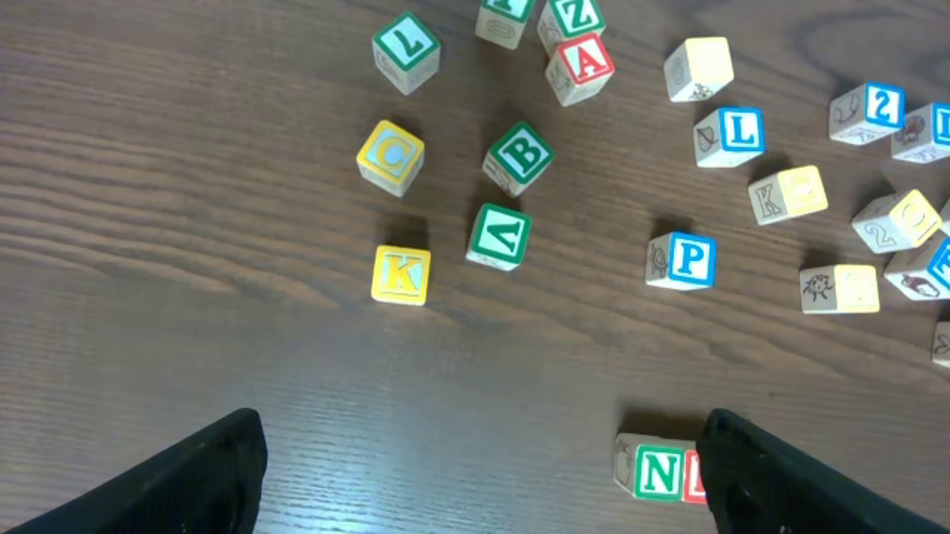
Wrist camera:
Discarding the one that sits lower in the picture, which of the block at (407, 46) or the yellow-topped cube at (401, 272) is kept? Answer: The block
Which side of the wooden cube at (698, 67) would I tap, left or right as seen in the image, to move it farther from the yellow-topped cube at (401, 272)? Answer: Left
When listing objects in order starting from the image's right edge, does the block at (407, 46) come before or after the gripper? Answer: After
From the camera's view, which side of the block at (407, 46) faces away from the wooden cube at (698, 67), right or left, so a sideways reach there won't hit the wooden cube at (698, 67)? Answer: Left
